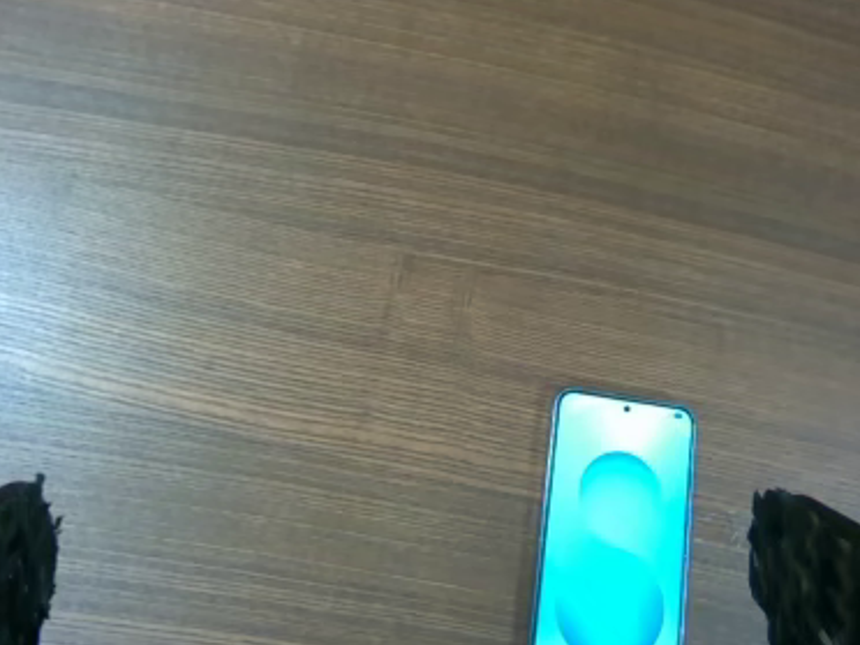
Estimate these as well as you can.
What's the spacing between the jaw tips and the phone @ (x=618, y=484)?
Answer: 285 millimetres
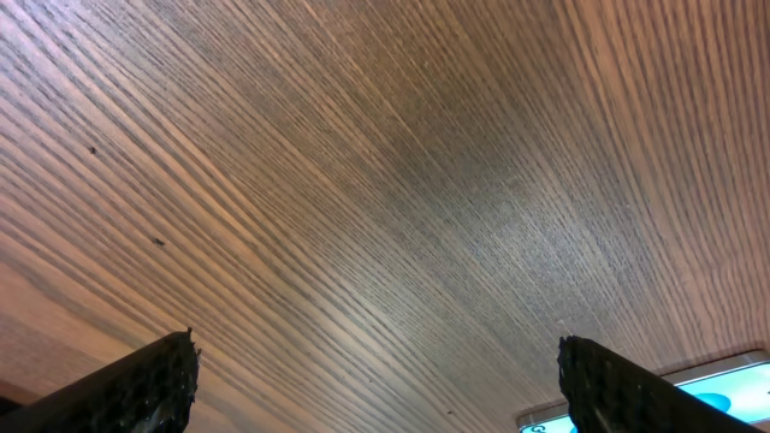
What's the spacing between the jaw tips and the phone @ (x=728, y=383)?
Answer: 242 millimetres
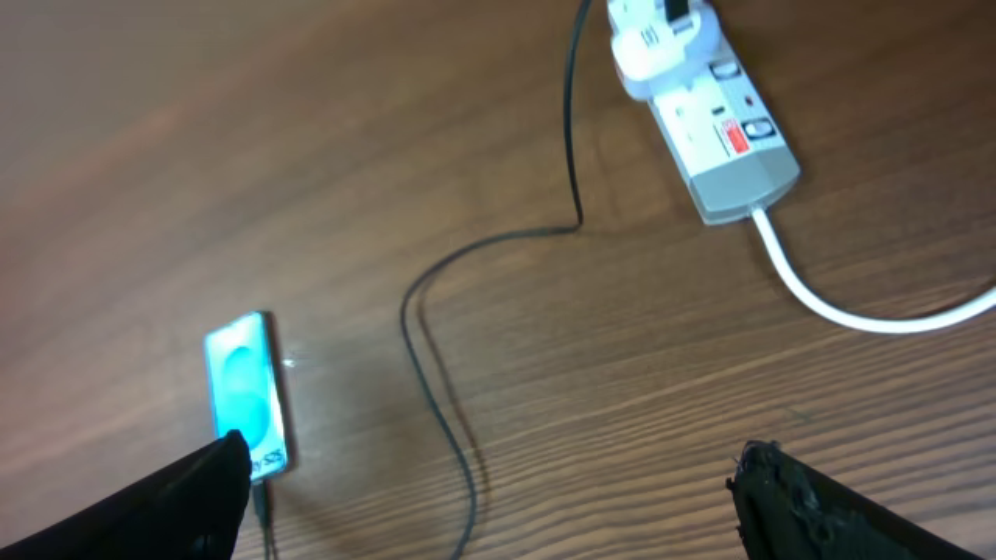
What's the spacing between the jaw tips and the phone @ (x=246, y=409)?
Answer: 408 millimetres
